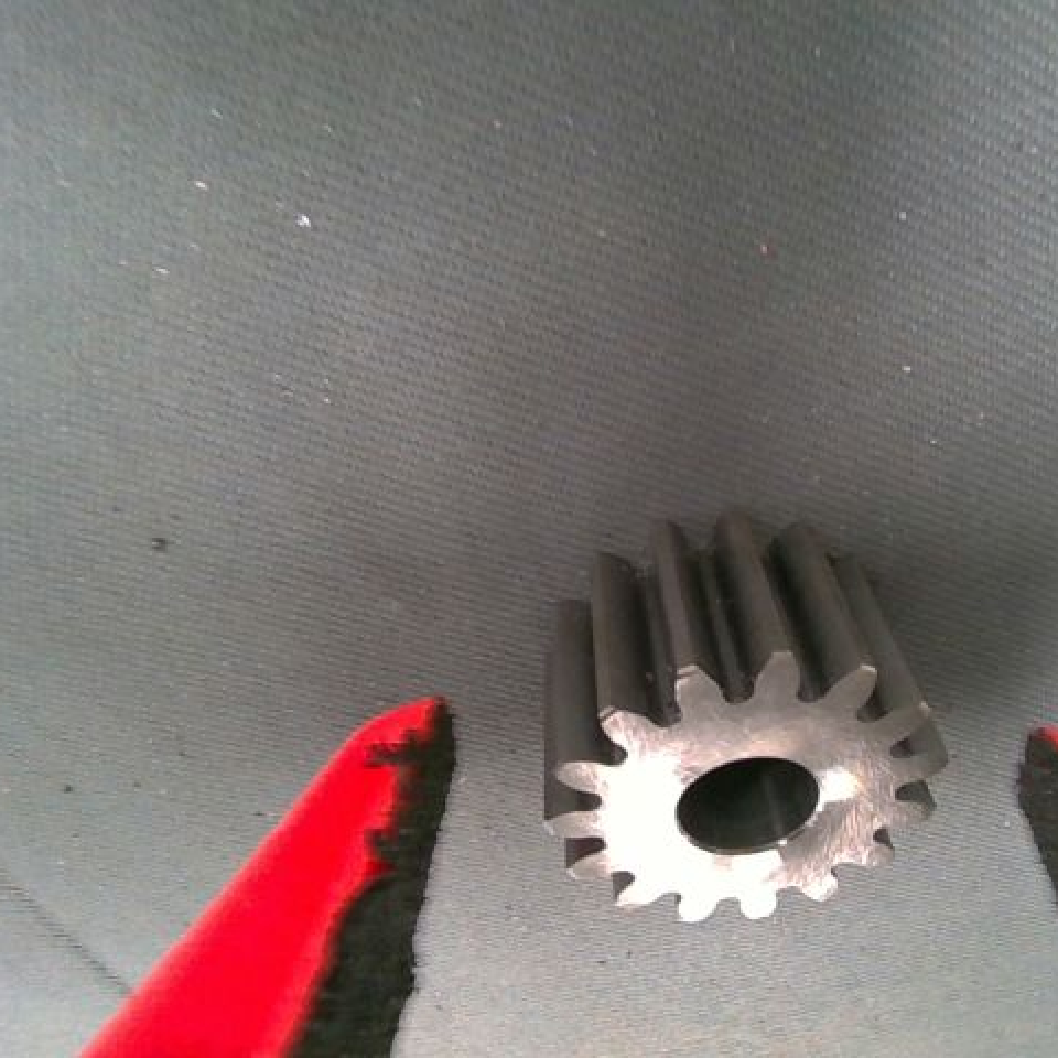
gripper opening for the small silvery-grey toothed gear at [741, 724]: 4cm.
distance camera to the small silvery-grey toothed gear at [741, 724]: 8cm.
